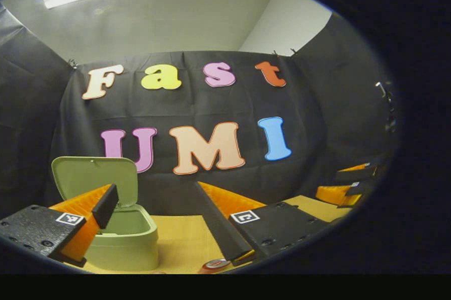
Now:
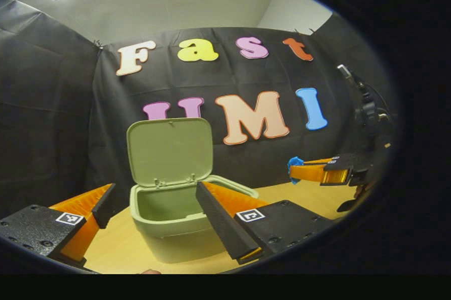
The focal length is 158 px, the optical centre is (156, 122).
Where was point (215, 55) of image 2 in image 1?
[178, 83]
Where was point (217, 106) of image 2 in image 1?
[170, 137]
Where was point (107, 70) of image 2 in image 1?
[76, 91]
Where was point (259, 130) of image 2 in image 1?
[212, 161]
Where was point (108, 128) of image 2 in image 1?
[69, 149]
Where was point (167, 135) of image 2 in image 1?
[91, 172]
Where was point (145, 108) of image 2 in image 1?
[102, 134]
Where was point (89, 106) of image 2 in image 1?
[54, 126]
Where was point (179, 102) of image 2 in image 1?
[134, 131]
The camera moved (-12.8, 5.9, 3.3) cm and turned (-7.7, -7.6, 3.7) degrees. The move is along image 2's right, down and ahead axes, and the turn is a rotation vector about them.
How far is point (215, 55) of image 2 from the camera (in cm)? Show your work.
In image 1: (178, 83)
Lens distortion: too large to triangulate
Depth by eye: about 82.8 cm
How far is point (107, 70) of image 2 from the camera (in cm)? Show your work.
In image 1: (76, 91)
Lens distortion: too large to triangulate
Depth by eye: about 101.2 cm
